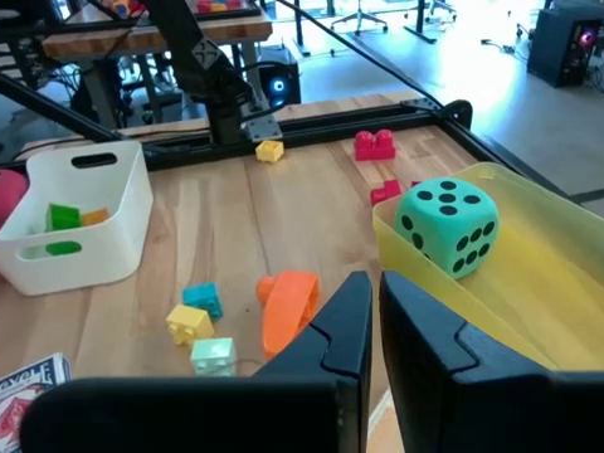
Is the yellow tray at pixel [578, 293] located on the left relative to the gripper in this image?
No.
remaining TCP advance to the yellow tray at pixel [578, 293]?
Around 269 millimeters.
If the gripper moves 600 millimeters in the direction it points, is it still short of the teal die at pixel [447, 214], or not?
No.
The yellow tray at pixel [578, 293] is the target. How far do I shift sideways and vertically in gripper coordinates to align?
229 millimeters right and 157 millimeters down.
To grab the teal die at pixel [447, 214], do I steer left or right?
Right.
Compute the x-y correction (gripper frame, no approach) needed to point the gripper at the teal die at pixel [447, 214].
88 millimeters right and 72 millimeters down.
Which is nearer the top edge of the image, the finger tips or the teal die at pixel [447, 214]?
The teal die at pixel [447, 214].
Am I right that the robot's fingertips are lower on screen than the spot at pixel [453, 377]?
No.
